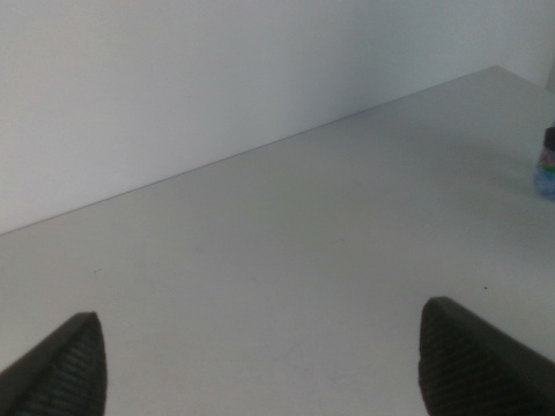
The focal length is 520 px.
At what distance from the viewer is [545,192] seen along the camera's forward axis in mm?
633

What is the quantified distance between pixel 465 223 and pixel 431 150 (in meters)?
0.144

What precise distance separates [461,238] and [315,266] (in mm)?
167

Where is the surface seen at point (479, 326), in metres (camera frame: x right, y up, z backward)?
(0.038, -0.022, -0.102)

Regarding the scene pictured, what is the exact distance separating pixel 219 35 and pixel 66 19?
17.1 cm

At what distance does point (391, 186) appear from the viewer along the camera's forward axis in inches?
26.22

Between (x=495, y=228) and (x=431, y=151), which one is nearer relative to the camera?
(x=495, y=228)

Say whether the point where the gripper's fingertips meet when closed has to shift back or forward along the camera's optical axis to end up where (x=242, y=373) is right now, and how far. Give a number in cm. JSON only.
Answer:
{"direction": "forward", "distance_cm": 35.5}

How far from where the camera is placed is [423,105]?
2.638 ft

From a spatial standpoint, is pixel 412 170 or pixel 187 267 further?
pixel 412 170

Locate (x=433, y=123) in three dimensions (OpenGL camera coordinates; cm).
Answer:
(22.3, 12.2, -76.8)

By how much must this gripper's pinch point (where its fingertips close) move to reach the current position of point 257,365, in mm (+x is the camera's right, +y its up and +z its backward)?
(-16, -114, -362)

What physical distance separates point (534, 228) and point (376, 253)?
0.180 meters

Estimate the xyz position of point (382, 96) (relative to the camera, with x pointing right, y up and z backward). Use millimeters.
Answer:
(158, 169, -803)

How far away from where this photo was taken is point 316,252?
0.585 m

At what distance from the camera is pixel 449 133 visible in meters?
0.746

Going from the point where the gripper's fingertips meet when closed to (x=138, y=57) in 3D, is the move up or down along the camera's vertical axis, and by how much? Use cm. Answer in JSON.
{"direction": "up", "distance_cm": 19.9}

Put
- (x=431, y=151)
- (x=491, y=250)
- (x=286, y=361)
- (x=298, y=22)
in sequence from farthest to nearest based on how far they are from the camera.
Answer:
1. (x=431, y=151)
2. (x=298, y=22)
3. (x=491, y=250)
4. (x=286, y=361)

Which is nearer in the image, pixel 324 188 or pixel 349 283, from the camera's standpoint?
pixel 349 283

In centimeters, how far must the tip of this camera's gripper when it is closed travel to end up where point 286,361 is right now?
38.1

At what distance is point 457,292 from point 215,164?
351 mm

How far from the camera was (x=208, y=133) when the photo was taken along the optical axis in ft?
2.247

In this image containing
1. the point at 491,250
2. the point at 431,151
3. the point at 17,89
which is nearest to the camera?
the point at 17,89

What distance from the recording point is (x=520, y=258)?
0.568 meters

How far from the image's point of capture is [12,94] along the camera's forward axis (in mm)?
534

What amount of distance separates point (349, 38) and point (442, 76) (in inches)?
8.39

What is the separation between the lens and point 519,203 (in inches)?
24.83
